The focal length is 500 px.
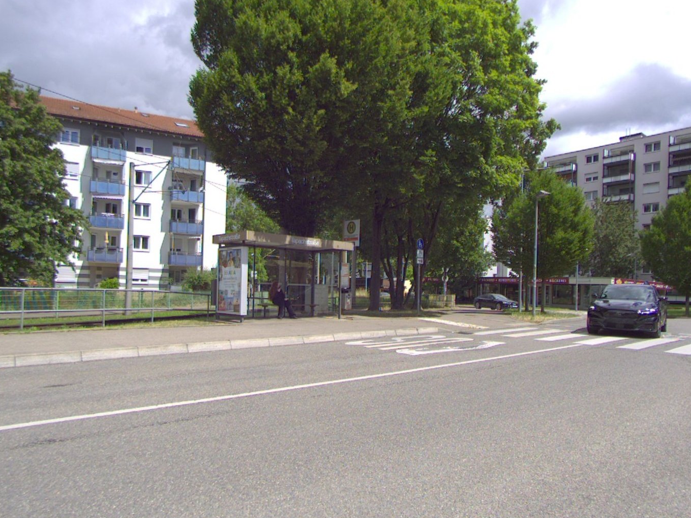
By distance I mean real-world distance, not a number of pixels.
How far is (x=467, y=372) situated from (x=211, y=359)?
421cm

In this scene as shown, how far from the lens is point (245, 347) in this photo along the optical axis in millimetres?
10163

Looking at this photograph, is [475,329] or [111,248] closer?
[475,329]

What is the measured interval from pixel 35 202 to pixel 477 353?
21.0 m

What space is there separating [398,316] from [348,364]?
933 cm

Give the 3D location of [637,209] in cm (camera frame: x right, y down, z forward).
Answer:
(4142, -675, 7676)

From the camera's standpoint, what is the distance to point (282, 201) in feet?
57.3

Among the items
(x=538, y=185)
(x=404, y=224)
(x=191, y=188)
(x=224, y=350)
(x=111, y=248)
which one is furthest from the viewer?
(x=191, y=188)

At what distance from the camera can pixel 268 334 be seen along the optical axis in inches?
436

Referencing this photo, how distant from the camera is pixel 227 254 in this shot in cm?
1441

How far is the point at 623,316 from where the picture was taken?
53.0 ft

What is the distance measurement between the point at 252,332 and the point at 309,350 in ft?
6.10

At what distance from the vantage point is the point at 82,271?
39.6 m

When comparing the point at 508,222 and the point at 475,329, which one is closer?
the point at 475,329

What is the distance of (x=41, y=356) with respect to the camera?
7592 millimetres

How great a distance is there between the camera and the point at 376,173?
18910 millimetres

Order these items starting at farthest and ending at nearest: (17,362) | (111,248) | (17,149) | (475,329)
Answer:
(111,248) → (17,149) → (475,329) → (17,362)

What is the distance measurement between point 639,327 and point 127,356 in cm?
1686

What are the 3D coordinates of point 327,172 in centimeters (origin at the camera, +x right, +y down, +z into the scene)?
(-63, -268, 1641)

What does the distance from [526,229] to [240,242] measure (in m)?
17.5

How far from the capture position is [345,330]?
12.8 m

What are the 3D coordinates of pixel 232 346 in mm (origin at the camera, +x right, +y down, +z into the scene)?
(-2289, 1718, 9991)

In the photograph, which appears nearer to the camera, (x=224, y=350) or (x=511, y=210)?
(x=224, y=350)
